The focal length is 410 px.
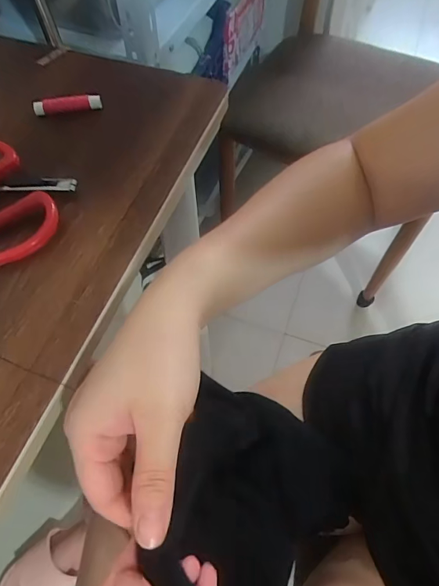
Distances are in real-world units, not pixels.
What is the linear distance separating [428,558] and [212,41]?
76.6 centimetres

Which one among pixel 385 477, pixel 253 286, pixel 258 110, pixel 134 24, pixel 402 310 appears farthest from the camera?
pixel 402 310

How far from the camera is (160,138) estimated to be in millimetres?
352

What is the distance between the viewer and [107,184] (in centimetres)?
33.3

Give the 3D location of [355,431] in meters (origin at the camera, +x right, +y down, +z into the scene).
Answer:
(0.121, 0.123, 0.368)

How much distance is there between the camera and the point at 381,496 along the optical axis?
341mm

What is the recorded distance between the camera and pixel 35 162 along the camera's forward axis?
347 millimetres

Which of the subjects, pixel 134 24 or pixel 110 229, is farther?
pixel 134 24

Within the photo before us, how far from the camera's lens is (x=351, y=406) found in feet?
1.261

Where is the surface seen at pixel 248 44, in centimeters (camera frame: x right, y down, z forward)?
(6.6, -57.3, 95.4)

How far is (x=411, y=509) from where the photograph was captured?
1.076ft

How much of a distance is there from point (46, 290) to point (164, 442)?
0.138m

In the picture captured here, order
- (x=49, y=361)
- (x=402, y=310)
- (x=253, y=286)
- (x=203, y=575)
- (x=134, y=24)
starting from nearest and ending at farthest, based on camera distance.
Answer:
(x=203, y=575) → (x=49, y=361) → (x=253, y=286) → (x=134, y=24) → (x=402, y=310)

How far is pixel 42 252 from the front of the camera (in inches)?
11.61

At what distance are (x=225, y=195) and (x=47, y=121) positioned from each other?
2.678 ft

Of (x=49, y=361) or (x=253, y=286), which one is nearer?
(x=49, y=361)

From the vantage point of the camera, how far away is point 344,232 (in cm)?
31.5

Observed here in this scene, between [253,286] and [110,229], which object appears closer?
[253,286]

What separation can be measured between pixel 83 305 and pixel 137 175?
0.386 ft

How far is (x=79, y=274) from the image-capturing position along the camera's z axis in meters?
0.287

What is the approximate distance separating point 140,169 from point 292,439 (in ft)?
0.881

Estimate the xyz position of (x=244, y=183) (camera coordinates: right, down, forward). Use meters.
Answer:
(0.069, -0.298, 1.126)

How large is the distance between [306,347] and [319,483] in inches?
26.15
